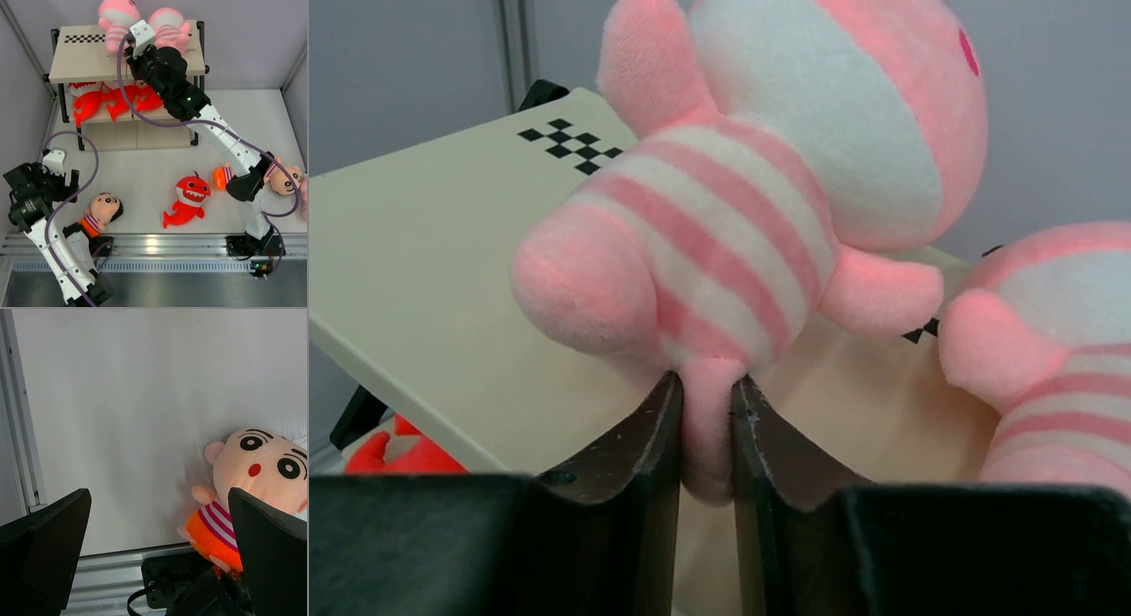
The left/right gap between the gripper fingers and the pink striped baby at (745, 191) measures 1.0 cm to the right.
For the fingers to line up with the top board at (425, 308), the hand should shift 11.4 cm to the left.
Judging by eye, the top board at (425, 308) is 20.0 cm from the camera.
The estimated depth of the pink striped baby at (745, 191) from the camera is 13.1 cm.
